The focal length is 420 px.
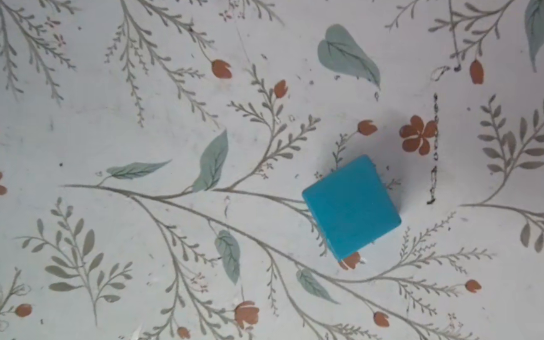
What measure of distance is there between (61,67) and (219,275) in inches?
4.46

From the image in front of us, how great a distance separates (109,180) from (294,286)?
0.315 ft

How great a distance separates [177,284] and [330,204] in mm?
87

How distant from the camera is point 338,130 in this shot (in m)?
0.190

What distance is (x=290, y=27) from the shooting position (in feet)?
0.644

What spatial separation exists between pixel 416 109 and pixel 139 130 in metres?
0.126

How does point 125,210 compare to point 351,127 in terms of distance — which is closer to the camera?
point 351,127

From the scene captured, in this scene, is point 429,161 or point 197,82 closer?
point 429,161

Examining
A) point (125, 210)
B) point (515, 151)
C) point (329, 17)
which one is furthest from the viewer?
point (125, 210)

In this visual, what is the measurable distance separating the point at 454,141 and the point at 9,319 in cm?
22.0

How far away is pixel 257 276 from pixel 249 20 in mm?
108

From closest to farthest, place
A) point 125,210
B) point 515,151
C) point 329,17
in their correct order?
1. point 515,151
2. point 329,17
3. point 125,210

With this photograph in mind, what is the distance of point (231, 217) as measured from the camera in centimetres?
20.1

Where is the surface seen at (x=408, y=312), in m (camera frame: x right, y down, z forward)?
(0.062, 0.061, 0.179)

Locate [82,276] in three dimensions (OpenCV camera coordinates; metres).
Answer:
(-0.084, 0.048, 0.217)

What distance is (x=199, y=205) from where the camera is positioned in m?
0.204

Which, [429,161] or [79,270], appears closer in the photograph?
[429,161]

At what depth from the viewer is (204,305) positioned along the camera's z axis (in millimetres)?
203

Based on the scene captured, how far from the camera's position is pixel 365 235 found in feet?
0.515

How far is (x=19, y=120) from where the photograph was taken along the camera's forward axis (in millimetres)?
226

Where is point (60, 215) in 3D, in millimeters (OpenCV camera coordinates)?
(-93, 21, 220)

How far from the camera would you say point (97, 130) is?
8.54 inches

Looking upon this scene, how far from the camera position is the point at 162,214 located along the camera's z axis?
20.8 centimetres
